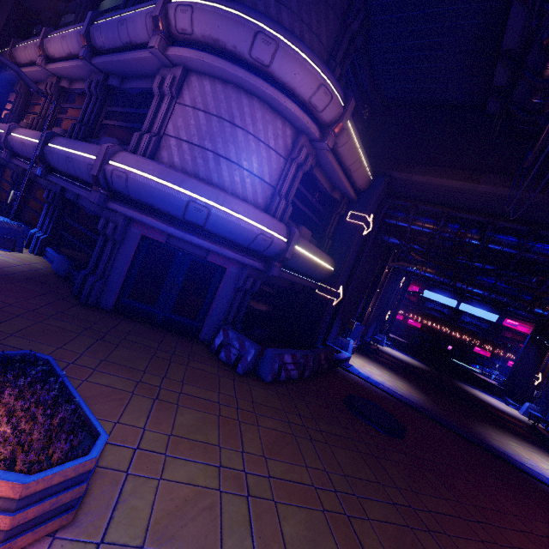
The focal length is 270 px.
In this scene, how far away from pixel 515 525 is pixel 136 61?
1631 cm

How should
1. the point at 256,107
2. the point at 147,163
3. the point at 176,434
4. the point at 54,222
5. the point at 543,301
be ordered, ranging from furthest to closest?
the point at 543,301
the point at 54,222
the point at 256,107
the point at 147,163
the point at 176,434

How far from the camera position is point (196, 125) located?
808 cm

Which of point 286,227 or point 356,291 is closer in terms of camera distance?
point 286,227

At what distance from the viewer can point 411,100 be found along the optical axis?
1260 cm

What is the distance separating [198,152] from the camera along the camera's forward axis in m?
8.08

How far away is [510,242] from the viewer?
1305 centimetres

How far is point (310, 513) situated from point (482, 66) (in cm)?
1416

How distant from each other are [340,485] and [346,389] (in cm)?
553

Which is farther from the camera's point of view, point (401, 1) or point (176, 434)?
point (401, 1)

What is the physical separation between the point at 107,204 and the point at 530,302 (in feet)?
85.8

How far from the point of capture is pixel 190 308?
9203mm

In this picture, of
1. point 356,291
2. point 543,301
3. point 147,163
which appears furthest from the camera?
point 543,301

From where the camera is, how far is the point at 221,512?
3.71 m

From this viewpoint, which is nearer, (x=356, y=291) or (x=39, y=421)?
(x=39, y=421)

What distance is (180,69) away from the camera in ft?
26.5

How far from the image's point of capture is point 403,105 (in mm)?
13016

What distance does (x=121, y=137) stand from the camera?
10.1 metres

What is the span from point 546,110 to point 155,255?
1369 centimetres

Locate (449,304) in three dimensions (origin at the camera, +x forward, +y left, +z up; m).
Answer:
(41.16, -26.17, -4.44)

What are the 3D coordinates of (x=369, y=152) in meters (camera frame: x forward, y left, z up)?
(13.23, -4.57, 5.89)

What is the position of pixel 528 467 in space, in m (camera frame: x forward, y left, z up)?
(10.02, -9.29, -7.06)

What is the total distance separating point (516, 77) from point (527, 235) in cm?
754
